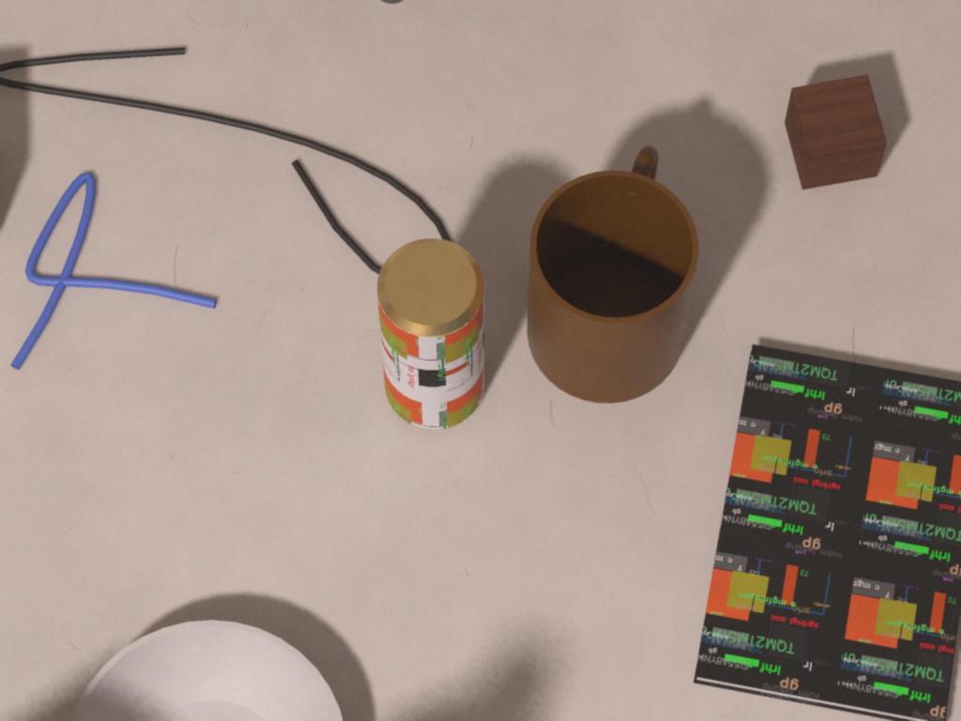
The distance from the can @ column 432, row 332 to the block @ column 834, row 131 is 28 centimeters.
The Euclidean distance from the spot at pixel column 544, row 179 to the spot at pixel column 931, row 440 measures 26 centimeters.
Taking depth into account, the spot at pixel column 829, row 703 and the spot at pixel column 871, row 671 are 3 centimeters apart.
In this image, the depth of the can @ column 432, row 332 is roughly 140 centimeters.
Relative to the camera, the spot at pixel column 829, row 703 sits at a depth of 146 centimeters.
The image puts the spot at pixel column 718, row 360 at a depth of 154 centimeters.
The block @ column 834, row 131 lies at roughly 154 centimeters from the camera.
